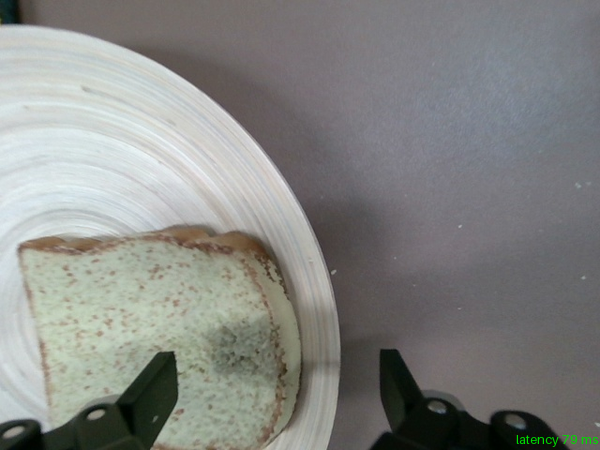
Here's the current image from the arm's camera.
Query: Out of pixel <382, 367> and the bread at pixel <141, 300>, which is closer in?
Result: pixel <382, 367>
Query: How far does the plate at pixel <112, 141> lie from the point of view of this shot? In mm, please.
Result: 176 millimetres
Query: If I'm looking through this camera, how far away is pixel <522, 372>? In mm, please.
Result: 188 millimetres
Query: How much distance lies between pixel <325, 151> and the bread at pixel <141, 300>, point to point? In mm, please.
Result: 118 millimetres
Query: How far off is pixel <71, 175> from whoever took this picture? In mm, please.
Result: 188 millimetres
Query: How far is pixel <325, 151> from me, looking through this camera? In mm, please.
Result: 190 millimetres
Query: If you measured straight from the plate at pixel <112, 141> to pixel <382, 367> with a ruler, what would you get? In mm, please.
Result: 161 millimetres
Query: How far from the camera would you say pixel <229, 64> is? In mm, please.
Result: 191 millimetres
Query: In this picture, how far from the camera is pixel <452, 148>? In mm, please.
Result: 181 millimetres
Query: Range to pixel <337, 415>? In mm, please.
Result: 204 millimetres
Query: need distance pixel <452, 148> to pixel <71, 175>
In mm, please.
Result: 196 millimetres
